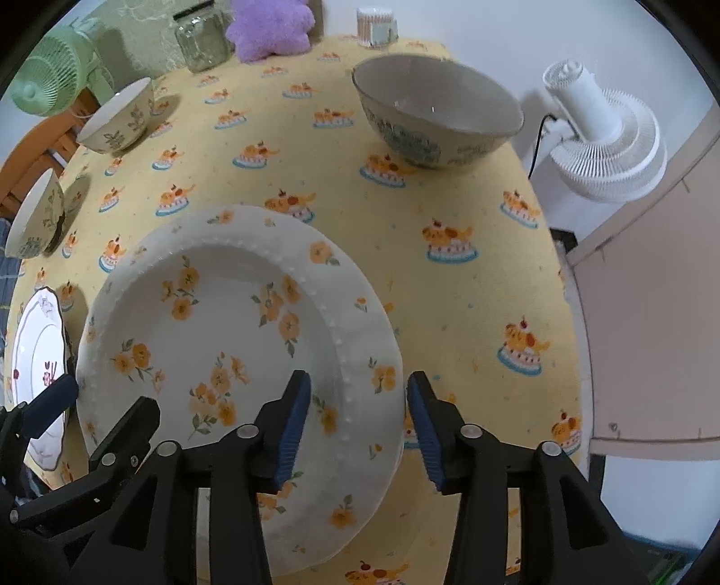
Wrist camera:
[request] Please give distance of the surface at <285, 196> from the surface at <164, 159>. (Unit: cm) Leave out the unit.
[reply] 17.0
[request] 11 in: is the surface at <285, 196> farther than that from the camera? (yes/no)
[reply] no
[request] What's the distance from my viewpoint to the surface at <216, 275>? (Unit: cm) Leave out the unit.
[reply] 14.4
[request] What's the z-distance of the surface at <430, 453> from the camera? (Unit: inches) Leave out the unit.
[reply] 2.9
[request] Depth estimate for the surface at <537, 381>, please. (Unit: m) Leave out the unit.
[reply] 0.152
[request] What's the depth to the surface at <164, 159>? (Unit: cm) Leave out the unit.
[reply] 21.0
